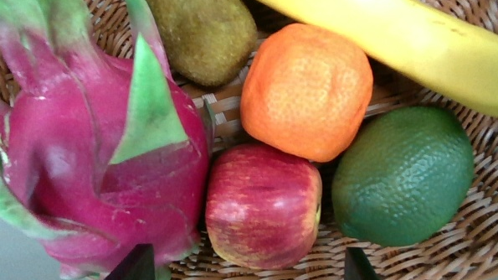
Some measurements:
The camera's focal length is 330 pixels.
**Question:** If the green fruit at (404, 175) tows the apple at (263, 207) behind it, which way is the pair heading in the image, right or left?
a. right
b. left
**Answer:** a

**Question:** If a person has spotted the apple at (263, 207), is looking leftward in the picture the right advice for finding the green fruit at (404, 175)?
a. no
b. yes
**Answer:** a

